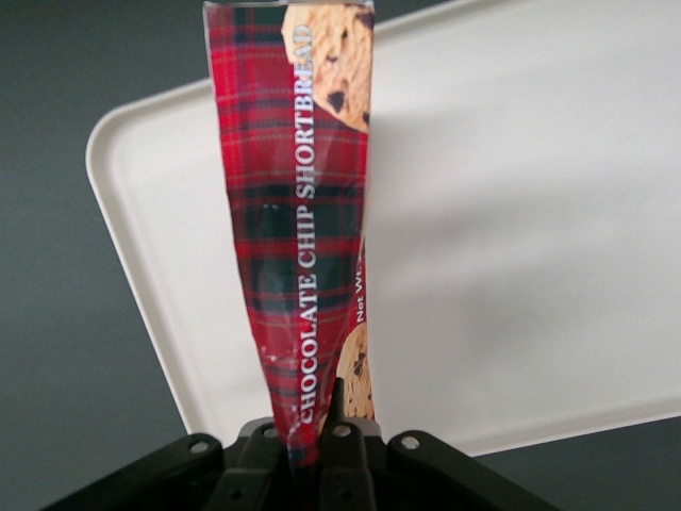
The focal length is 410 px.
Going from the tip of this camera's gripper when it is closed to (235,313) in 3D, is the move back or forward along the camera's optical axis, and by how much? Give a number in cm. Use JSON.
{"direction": "forward", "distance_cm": 11.4}

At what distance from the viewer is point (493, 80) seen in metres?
0.237

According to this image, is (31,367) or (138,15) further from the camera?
(31,367)

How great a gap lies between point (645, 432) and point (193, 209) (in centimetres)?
33.2

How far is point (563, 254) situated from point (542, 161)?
0.059 meters

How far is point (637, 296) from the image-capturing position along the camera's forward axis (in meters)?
0.256

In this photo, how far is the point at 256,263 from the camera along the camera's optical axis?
0.260 ft

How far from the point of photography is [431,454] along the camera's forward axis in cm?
10.3

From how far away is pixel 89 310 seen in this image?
0.288 m

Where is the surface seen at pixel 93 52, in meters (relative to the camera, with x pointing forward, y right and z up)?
(0.252, -0.154, 0.128)

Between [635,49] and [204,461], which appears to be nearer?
[204,461]

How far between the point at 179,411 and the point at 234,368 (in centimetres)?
5.3

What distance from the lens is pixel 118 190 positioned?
26.5cm

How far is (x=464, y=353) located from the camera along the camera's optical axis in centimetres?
27.3

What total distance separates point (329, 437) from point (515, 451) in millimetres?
227

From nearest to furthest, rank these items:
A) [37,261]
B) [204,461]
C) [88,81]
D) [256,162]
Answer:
[256,162] → [204,461] → [88,81] → [37,261]

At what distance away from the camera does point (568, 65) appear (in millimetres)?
232

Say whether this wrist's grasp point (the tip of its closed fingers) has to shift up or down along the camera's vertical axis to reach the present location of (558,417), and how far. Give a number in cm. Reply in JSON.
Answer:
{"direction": "down", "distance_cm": 5.4}

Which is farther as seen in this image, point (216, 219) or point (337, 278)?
point (216, 219)

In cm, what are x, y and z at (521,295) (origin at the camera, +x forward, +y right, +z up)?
(26.1, 11.3, -2.2)

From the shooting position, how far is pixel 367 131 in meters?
0.080

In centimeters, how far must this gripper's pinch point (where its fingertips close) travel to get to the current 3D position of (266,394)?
13.8

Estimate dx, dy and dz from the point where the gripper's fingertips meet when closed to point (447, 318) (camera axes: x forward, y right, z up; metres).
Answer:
(0.105, 0.080, 0.015)

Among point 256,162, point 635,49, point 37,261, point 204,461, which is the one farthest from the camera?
point 37,261

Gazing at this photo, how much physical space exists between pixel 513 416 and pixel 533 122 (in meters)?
0.191

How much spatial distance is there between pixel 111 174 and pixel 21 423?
0.690 feet

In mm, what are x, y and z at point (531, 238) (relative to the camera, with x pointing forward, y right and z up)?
(254, 116, 14)
